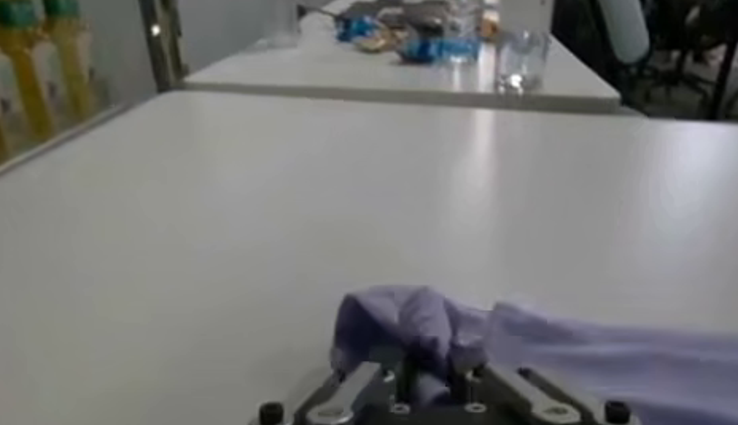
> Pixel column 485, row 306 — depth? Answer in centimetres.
about 28.8 centimetres
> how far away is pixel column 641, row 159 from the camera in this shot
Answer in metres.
about 0.469 metres
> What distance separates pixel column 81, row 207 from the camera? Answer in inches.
about 15.6 inches
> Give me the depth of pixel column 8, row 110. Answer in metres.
about 0.621 metres
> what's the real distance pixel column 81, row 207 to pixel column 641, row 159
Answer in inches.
about 18.5 inches
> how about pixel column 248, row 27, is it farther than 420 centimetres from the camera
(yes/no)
no
